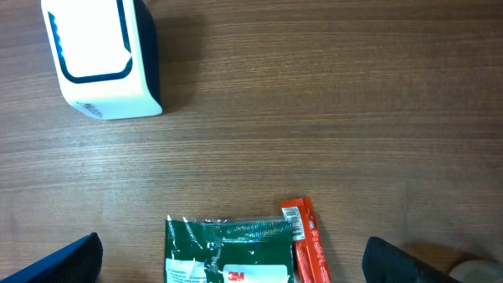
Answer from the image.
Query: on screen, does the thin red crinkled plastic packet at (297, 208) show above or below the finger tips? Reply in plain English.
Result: In the photo, the thin red crinkled plastic packet at (297, 208) is above the finger tips.
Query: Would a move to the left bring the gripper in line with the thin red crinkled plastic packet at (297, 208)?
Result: nope
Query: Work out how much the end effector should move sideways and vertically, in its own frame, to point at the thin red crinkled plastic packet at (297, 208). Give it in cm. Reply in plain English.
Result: To line the gripper up with the thin red crinkled plastic packet at (297, 208) in its own frame, it should move 6.4 cm right and 9.4 cm down.
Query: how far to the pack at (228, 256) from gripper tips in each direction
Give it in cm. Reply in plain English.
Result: That's 0.4 cm left, 13.0 cm down and 12.3 cm forward.
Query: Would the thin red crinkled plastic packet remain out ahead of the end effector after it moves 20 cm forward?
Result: nope
